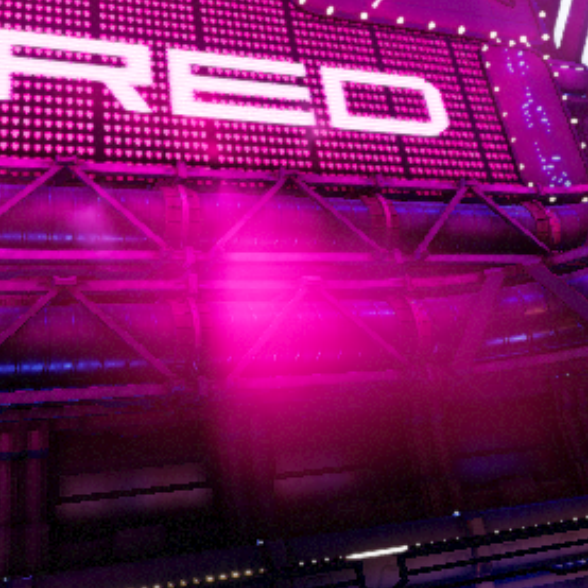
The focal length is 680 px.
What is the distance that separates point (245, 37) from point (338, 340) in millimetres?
8975

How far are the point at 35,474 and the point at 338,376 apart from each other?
6523 millimetres

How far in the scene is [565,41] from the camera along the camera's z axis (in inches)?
1021

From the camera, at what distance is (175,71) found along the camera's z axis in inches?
657

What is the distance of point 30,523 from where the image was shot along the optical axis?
14.1 meters

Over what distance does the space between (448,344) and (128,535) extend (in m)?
7.93

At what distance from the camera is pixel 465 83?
2112 cm

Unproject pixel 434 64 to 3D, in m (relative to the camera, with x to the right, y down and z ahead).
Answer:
(4.33, -7.21, 20.81)

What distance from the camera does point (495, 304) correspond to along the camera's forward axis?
16.0 m

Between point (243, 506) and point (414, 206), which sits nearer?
point (243, 506)

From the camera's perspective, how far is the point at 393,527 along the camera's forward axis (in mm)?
16850

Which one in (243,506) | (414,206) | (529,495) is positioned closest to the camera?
(243,506)

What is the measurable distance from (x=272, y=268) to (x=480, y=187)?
6.10 metres

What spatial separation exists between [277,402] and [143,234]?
5027 mm

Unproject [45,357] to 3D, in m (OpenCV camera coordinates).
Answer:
(-4.43, 1.07, 12.04)

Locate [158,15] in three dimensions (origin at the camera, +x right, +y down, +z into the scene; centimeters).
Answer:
(-364, -747, 1696)

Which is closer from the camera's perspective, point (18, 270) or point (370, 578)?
point (18, 270)

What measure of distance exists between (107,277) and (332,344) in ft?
16.1

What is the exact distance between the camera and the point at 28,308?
12.2m

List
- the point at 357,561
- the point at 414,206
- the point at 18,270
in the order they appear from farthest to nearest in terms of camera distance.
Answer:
the point at 414,206
the point at 18,270
the point at 357,561

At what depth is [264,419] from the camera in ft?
55.2

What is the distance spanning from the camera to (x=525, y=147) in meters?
21.2

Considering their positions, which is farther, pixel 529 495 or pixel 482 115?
pixel 482 115
